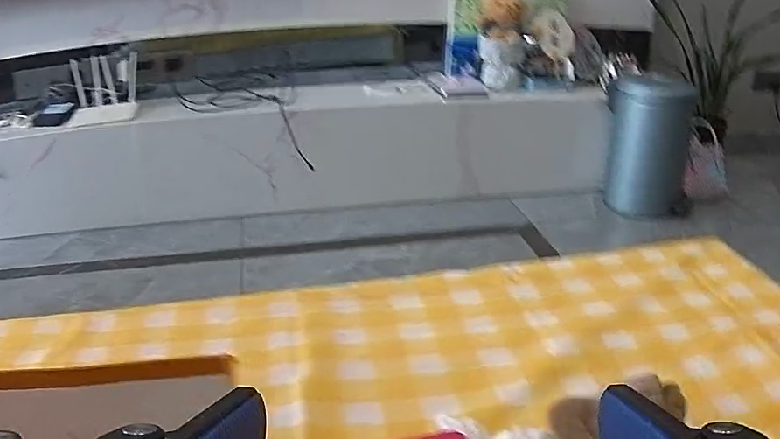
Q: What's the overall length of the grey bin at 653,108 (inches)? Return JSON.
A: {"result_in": 16}
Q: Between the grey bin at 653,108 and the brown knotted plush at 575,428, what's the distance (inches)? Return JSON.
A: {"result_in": 57}
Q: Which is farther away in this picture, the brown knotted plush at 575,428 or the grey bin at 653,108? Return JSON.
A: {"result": "grey bin"}
